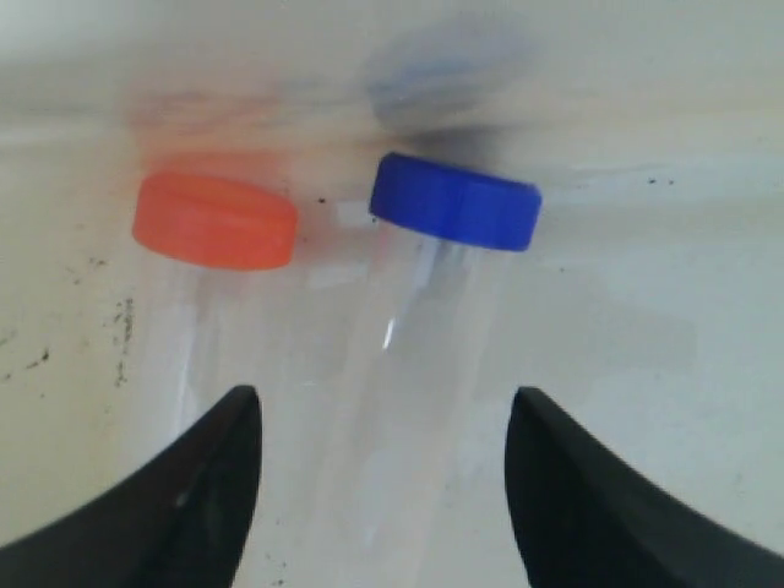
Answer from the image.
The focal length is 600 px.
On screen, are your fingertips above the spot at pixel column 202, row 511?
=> Yes.
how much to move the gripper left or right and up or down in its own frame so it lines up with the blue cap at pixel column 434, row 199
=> Move the gripper 9 millimetres right and 45 millimetres up.
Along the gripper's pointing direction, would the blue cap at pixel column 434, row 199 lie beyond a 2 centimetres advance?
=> No.
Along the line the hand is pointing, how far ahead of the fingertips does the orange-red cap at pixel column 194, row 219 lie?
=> Around 15 millimetres forward.
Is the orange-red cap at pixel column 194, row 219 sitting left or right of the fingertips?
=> It's left for the orange-red cap at pixel column 194, row 219.
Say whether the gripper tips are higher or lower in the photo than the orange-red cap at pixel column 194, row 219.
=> The gripper tips are lower in the photo.
